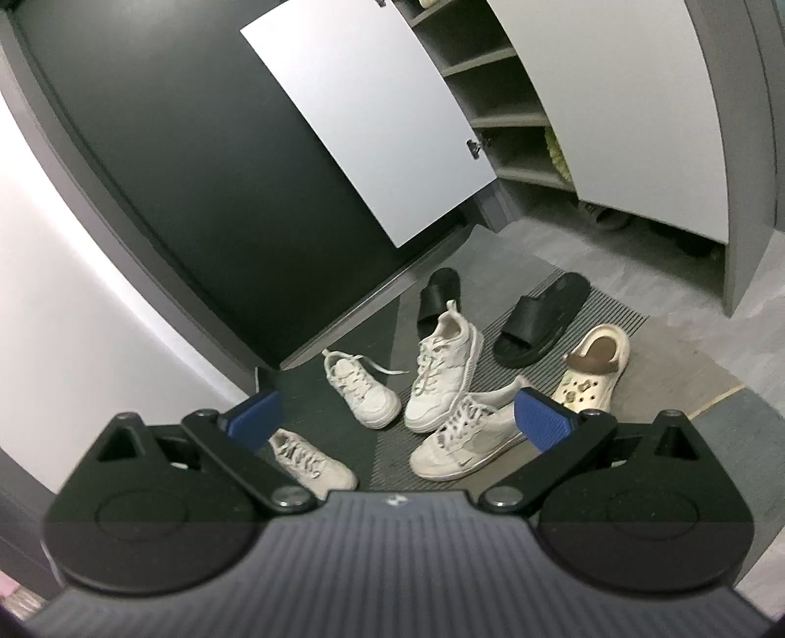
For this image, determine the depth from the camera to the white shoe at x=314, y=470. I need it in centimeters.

73.7 cm.

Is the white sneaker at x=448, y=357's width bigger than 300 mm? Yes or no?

No.

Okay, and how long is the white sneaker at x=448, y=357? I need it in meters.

0.267 m.

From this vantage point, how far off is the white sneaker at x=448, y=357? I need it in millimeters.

753 mm.

